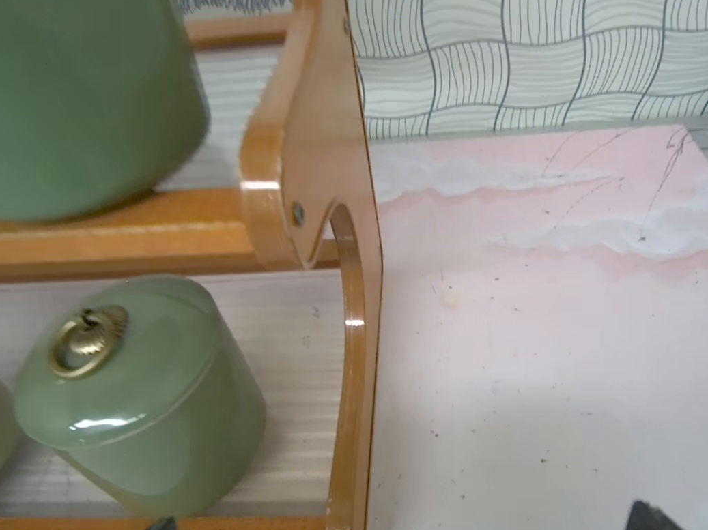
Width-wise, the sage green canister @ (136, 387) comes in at 9 cm.
